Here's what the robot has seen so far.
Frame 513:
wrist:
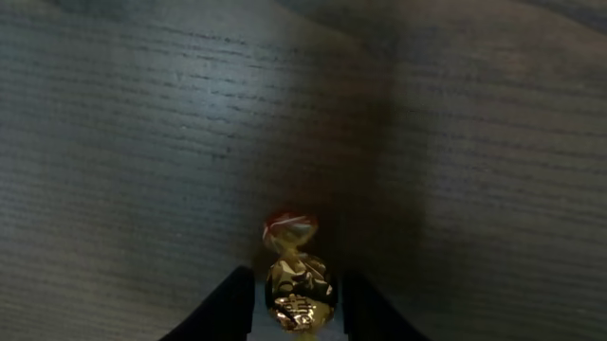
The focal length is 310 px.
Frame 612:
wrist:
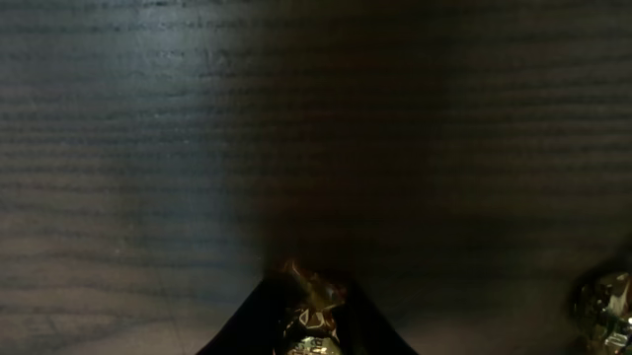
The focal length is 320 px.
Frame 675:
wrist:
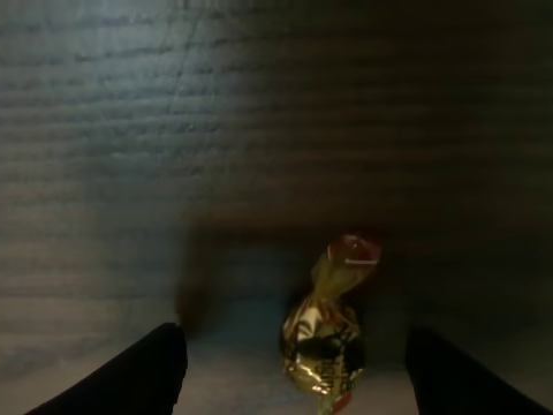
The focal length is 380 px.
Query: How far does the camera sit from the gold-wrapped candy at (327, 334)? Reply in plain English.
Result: The distance between the lens and the gold-wrapped candy at (327, 334) is 0.087 m.
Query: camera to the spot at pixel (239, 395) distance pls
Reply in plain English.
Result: The spot at pixel (239, 395) sits 0.109 m from the camera.
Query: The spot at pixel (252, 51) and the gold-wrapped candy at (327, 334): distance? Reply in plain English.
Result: Measured point to point, the spot at pixel (252, 51) and the gold-wrapped candy at (327, 334) are 0.064 m apart.
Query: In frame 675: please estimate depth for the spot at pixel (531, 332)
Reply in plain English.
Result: In camera coordinates, the spot at pixel (531, 332) has a depth of 0.095 m.
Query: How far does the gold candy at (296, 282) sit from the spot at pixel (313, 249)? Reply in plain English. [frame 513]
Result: Straight-line distance, the spot at pixel (313, 249) to the gold candy at (296, 282): 0.017 m.
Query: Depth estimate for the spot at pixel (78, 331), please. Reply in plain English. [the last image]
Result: From the look of it, the spot at pixel (78, 331) is 0.103 m from the camera.
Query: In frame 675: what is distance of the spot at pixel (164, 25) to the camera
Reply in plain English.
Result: The z-distance from the camera to the spot at pixel (164, 25) is 0.072 m.
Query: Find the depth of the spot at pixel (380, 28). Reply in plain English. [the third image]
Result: The z-distance from the camera to the spot at pixel (380, 28) is 0.070 m.
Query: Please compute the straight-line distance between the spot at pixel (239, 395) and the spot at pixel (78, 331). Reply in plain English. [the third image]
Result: Straight-line distance, the spot at pixel (239, 395) to the spot at pixel (78, 331): 0.047 m.
